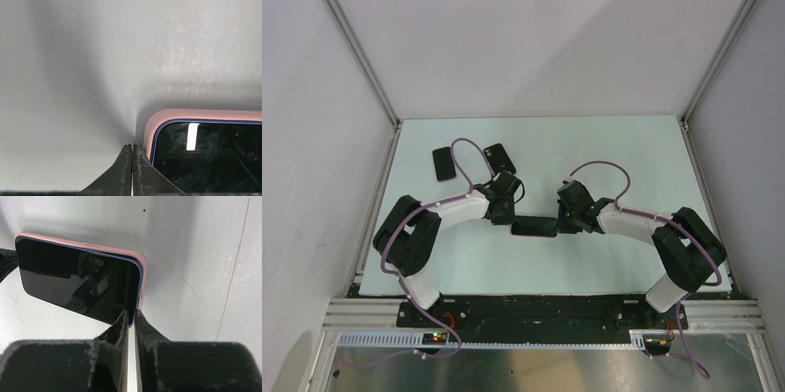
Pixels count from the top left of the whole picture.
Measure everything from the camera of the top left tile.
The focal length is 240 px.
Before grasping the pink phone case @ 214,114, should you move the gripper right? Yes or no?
yes
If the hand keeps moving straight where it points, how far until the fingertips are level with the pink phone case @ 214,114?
8 millimeters
